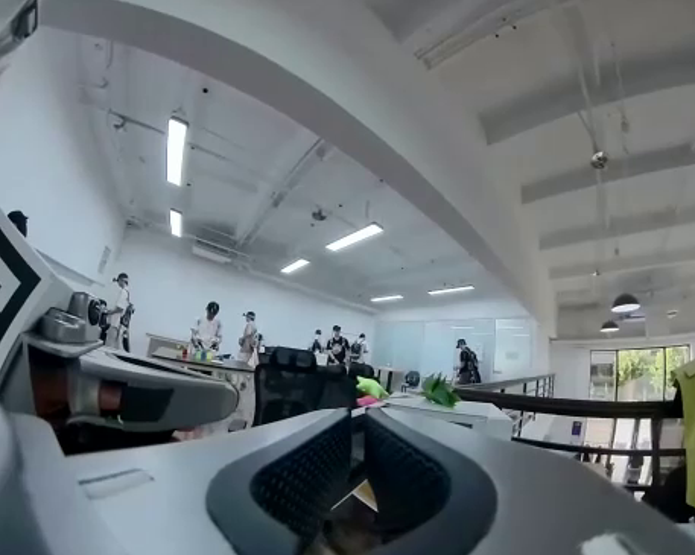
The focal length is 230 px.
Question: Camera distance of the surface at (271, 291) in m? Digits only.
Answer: 5.85

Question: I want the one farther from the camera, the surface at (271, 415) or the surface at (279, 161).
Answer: surface at (279, 161)

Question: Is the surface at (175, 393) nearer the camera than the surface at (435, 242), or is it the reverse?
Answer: surface at (175, 393)

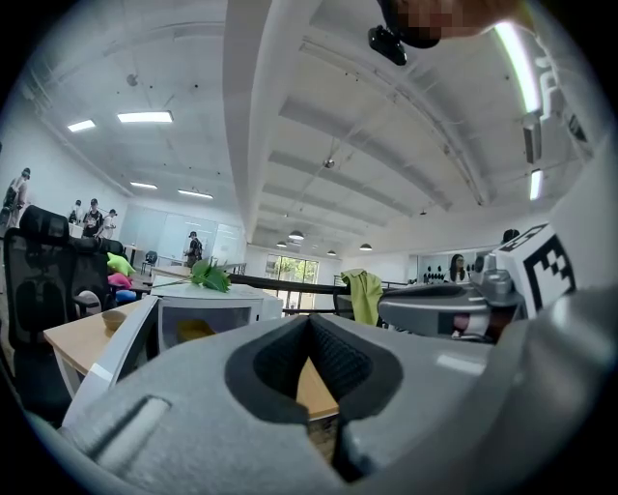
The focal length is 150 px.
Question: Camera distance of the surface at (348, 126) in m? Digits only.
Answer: 2.10

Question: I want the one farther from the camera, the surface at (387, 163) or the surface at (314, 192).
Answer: surface at (314, 192)

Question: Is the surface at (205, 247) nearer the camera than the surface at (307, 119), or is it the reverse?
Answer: surface at (307, 119)

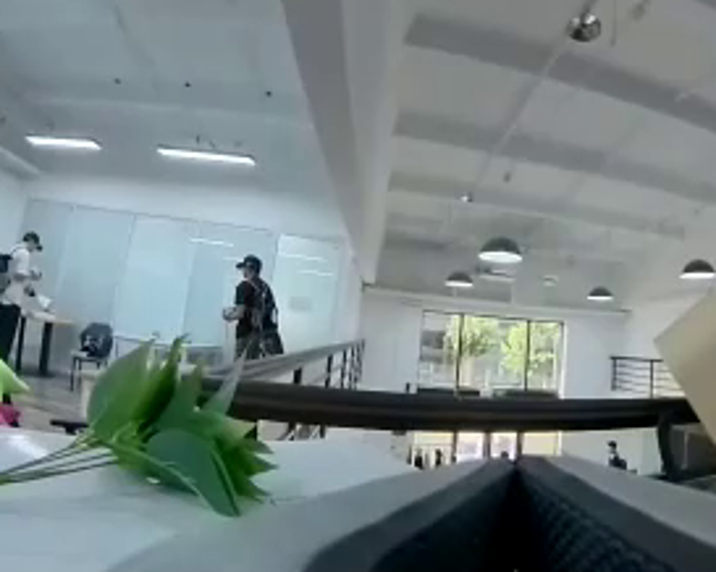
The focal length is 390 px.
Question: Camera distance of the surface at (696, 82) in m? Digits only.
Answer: 2.41

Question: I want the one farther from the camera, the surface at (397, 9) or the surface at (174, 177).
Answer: surface at (174, 177)

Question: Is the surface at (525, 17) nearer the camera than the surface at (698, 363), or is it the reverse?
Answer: surface at (698, 363)

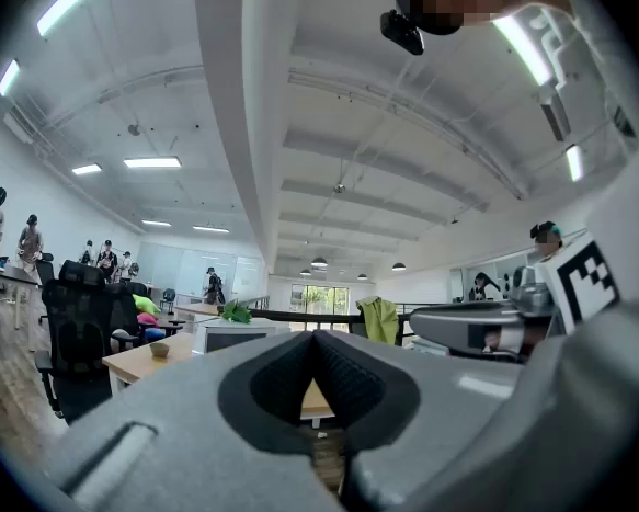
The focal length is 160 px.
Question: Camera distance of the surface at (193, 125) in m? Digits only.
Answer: 1.88

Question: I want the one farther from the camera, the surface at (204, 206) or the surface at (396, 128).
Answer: surface at (204, 206)

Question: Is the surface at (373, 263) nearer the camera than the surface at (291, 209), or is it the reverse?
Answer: surface at (291, 209)

